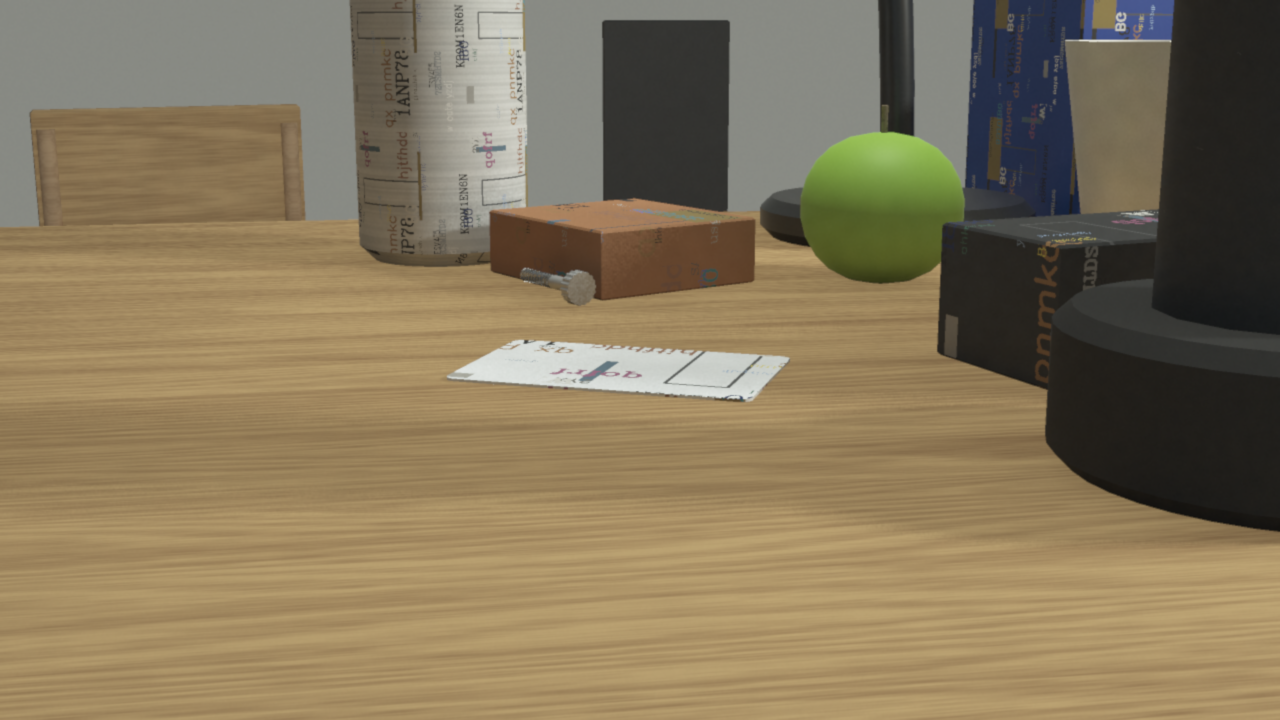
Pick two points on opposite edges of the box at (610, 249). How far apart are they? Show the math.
Physical size ≈ 10.4 cm
Endpoints: (490, 259), (754, 238)
Size in pixels = √((754 − 490)² + (259 − 238)²) = 265 px
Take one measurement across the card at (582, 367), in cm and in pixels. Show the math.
Physical size ≈ 8.7 cm
Endpoints: (474, 361), (772, 379)
Size in pixels = √((772 − 474)² + (379 − 361)²) = 299 px
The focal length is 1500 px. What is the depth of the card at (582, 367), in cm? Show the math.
Distance from the camera = focal length × physical size ÷ size in pixels = 1500 × 8.7 ÷ 299 = 43.6 cm
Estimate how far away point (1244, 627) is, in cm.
24.2
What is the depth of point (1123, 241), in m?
0.397
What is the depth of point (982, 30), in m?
0.758
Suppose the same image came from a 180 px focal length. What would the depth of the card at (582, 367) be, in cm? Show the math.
Distance from the camera = focal length × physical size ÷ size in pixels = 180 × 8.7 ÷ 299 = 5.2 cm
